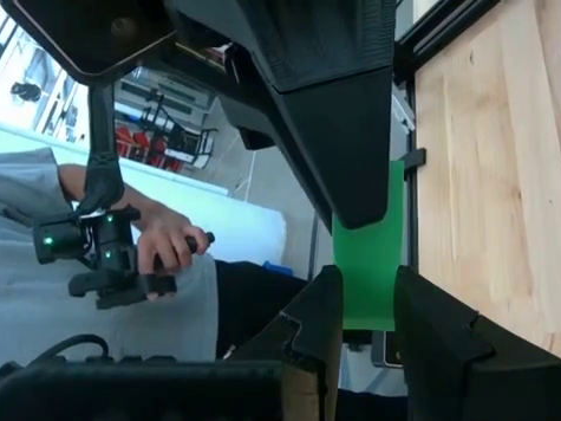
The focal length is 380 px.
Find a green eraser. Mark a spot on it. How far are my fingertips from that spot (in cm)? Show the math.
Where the fingertips would meet: at (370, 281), depth ≈ 10.9 cm
Green eraser: at (370, 266), depth ≈ 10.6 cm
Ahead = object depth - fingertip depth = 10.6 - 10.9 = -0.3 cm
Right of the fingertips ≈ 0.0 cm
Down from the fingertips ≈ -0.4 cm
Straight-line distance = √(ahead² + right² + down²) = √((-0.3)² + 0.0² + (-0.4)²) = 0.5 cm
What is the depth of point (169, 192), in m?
2.627
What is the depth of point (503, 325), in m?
0.368
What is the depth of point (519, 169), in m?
0.401
